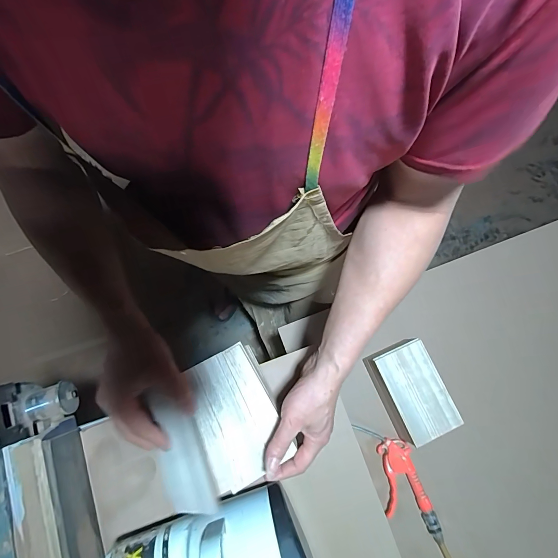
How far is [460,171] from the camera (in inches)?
9.97

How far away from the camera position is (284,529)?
0.381 metres

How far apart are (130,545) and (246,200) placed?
0.453m

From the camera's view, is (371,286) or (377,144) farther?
(371,286)

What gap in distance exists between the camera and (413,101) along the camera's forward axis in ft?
0.575

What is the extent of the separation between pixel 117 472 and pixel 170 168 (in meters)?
0.475

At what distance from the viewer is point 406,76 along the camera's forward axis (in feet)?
0.534

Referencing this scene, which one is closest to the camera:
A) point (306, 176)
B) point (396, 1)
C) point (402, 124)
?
point (396, 1)

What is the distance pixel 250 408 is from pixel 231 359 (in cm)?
6.8

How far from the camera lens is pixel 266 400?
430 millimetres

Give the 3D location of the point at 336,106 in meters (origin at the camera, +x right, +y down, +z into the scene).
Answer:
(0.032, -0.094, 0.175)

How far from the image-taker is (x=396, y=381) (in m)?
0.584

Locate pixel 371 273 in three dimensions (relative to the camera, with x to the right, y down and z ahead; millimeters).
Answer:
(104, -6, 362)

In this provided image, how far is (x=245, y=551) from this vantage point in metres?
0.378

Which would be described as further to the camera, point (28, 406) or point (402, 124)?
point (28, 406)

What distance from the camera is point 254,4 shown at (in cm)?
12.7

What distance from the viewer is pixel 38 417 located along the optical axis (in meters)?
0.524

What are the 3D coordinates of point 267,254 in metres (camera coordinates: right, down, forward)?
(-0.013, -0.028, 0.362)

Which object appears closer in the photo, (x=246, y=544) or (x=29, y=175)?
(x=29, y=175)

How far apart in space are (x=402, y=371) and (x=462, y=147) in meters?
0.455

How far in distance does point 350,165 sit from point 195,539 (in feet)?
1.480

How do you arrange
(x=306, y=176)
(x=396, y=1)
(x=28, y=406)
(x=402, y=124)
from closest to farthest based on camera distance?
1. (x=396, y=1)
2. (x=402, y=124)
3. (x=306, y=176)
4. (x=28, y=406)
